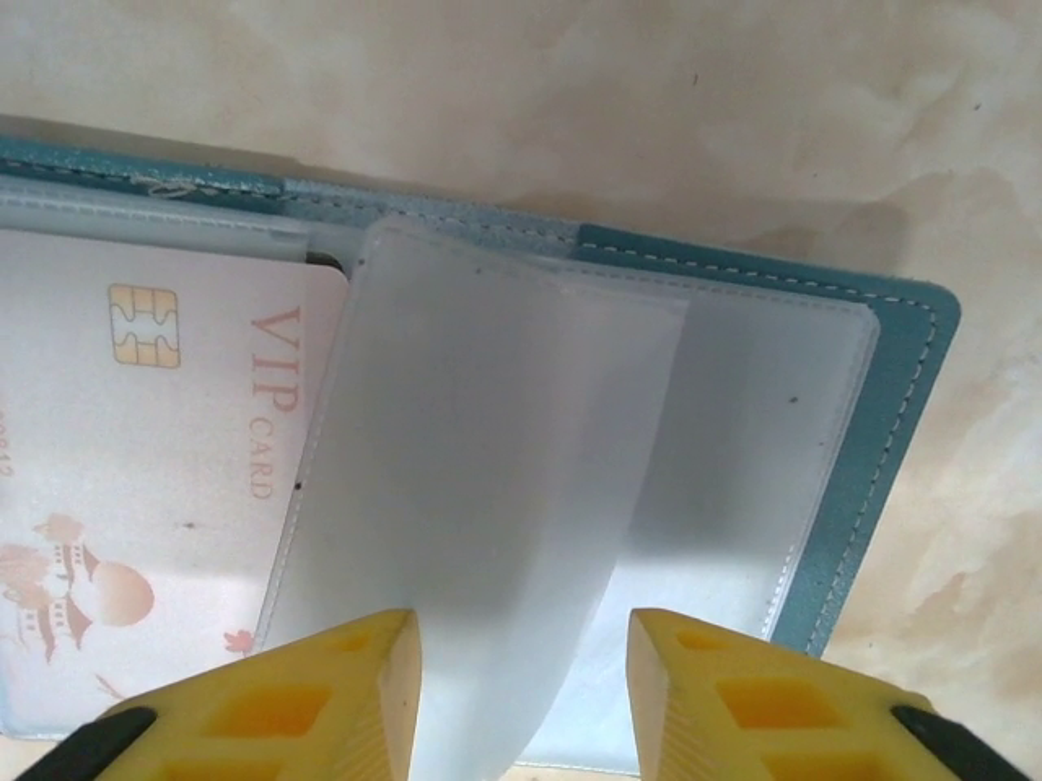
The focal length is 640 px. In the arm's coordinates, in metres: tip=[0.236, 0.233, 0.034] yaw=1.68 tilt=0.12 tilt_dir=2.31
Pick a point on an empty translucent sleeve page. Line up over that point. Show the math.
Empty translucent sleeve page: pixel (489, 488)
Where the gripper would land: (517, 585)
Gap right in the picture ≈ -0.004 m
Gap up in the picture ≈ 0.019 m
Picture right, in the arm's axes = (cos(yaw), sin(yaw)) = (cos(1.68), sin(1.68)) = (-0.109, 0.994)
Picture up, in the arm's axes = (-sin(yaw), cos(yaw)) = (-0.994, -0.109)
Move = gap right × picture right + gap up × picture up = -0.004 × (-0.109, 0.994) + 0.019 × (-0.994, -0.109) = (-0.018, -0.006) m
Goal = tip + move = (0.236, 0.233) + (-0.018, -0.006) = (0.218, 0.227) m
Distance to move = √((-0.018)² + (-0.006)²) = 0.019 m
Already lined up (within 0.02 m)? 0.019 < 0.02, so yes
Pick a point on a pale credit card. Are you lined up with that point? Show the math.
Pale credit card: pixel (179, 472)
Where the gripper would land: (517, 585)
Gap right in the picture ≈ -0.051 m
Gap up in the picture ≈ 0.022 m
Picture right, in the arm's axes = (cos(yaw), sin(yaw)) = (cos(1.68), sin(1.68)) = (-0.109, 0.994)
Picture up, in the arm's axes = (-sin(yaw), cos(yaw)) = (-0.994, -0.109)
Move = gap right × picture right + gap up × picture up = -0.051 × (-0.109, 0.994) + 0.022 × (-0.994, -0.109) = (-0.016, -0.053) m
Goal = tip + move = (0.236, 0.233) + (-0.016, -0.053) = (0.220, 0.180) m
Distance to move = √((-0.016)² + (-0.053)²) = 0.055 m
Lined up (within 0.02 m)? 0.055 ≥ 0.02, so no
